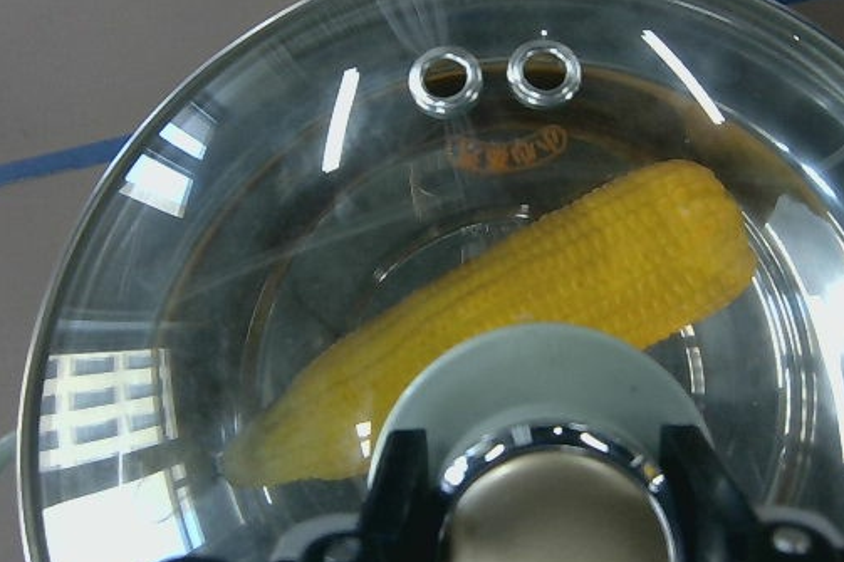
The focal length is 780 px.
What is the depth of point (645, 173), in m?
0.24
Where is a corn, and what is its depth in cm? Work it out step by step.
Pixel: (638, 259)
Edges: (225, 473), (737, 207)
Size in the image = sqrt((737 - 225)^2 + (473 - 207)^2) = 577 px
True size ≈ 17.0 cm
Depth = focal length * true size / size in the image = 780 * 17.0 / 577 = 23.0 cm
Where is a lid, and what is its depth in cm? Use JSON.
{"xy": [430, 106], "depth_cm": 23.4}
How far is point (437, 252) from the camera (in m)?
0.27
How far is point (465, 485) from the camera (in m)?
0.13
